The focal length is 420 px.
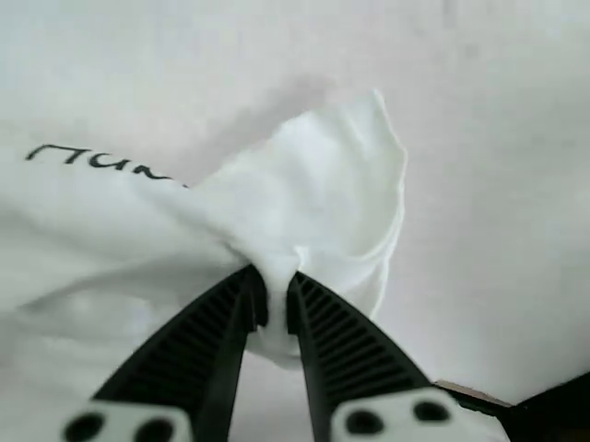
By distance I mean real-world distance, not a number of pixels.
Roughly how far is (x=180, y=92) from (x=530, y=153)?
0.154 metres

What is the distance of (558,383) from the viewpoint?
10.27 inches

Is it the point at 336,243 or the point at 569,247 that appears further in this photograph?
the point at 569,247

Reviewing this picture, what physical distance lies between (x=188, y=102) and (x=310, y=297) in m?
0.102

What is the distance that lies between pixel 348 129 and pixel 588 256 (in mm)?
150

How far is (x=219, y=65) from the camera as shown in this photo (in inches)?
6.50

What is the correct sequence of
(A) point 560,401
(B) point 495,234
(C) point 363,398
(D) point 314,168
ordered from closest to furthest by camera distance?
(C) point 363,398 → (D) point 314,168 → (B) point 495,234 → (A) point 560,401

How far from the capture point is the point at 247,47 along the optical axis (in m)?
0.162

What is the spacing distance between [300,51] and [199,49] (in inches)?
1.55

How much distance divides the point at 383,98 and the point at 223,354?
12.5 centimetres

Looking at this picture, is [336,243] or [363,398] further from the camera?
[336,243]

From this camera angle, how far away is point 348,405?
7.6cm

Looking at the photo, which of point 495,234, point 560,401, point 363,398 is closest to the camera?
point 363,398

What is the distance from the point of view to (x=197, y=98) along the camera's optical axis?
0.563 feet

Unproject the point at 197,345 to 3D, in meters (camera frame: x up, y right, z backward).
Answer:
(-0.029, -0.022, -0.096)

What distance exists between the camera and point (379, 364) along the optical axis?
0.297ft

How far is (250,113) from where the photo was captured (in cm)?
17.5

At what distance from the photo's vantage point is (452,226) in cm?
20.4

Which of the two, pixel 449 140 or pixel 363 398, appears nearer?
pixel 363 398

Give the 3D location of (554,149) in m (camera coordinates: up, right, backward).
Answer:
(0.032, 0.115, -0.186)

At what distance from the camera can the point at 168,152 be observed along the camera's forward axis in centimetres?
18.3

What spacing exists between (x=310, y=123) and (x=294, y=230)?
0.041 m

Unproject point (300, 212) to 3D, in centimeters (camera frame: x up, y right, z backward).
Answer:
(0.3, 0.2, -16.1)
